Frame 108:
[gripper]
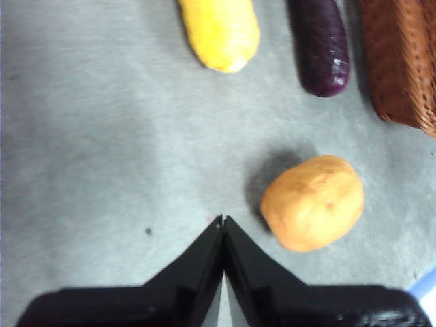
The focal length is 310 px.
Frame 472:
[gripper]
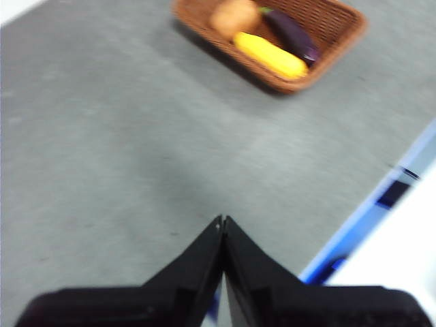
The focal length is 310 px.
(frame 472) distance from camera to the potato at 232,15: 55.9 centimetres
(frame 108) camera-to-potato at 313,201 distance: 20.2 centimetres
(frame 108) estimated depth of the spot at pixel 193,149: 21.4 centimetres
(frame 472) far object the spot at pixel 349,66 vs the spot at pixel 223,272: the spot at pixel 349,66
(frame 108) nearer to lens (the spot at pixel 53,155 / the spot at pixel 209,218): the spot at pixel 53,155
